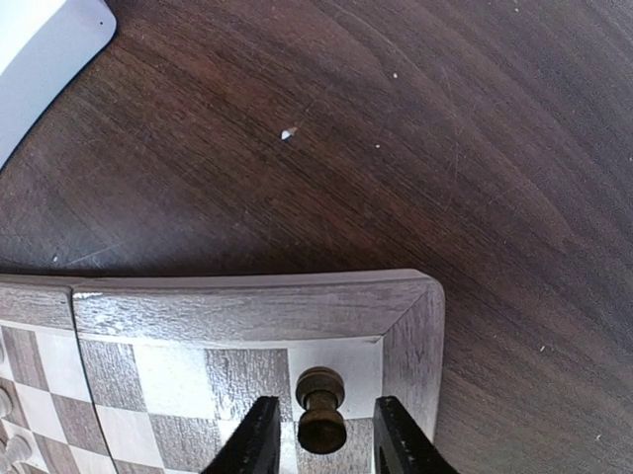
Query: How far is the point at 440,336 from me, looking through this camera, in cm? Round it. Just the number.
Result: 11
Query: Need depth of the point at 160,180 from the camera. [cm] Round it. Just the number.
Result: 13
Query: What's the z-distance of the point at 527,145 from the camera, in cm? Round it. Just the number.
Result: 13
